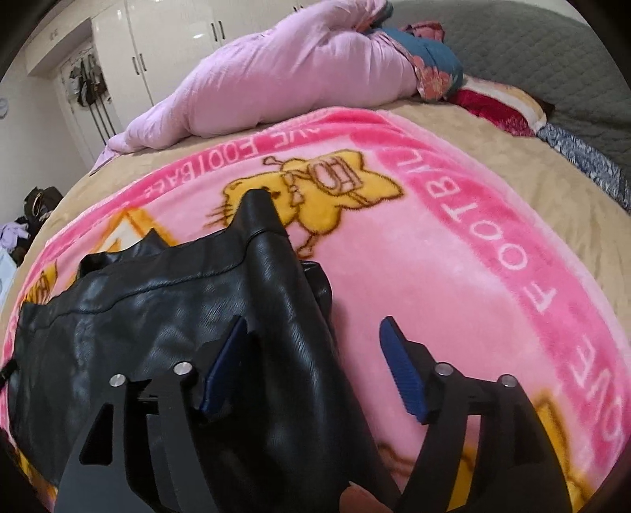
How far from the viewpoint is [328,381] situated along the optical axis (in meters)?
0.092

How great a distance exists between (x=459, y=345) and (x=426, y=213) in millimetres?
136

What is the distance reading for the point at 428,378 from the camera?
0.070 m

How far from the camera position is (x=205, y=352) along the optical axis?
0.274 feet

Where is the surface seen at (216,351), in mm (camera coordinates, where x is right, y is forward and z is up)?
(-38, 84, -36)

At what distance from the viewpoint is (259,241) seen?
0.456 ft

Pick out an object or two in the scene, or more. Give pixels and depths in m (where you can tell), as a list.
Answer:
- grey quilted headboard (512,40)
- bare blanket (434,276): 0.171 m

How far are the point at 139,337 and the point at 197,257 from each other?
69 mm

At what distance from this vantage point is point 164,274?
14.7 centimetres

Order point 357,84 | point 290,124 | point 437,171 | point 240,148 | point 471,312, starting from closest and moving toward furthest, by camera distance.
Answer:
point 471,312 < point 437,171 < point 240,148 < point 290,124 < point 357,84

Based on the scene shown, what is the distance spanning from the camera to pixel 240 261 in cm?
14.3

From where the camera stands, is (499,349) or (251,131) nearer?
(499,349)

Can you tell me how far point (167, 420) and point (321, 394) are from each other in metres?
0.061

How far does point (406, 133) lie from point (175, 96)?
619mm

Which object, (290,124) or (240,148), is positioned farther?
(290,124)

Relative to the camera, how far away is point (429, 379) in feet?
0.229

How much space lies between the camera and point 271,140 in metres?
0.377

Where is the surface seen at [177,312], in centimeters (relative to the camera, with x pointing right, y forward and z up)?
(-8.3, 12.9, -3.2)
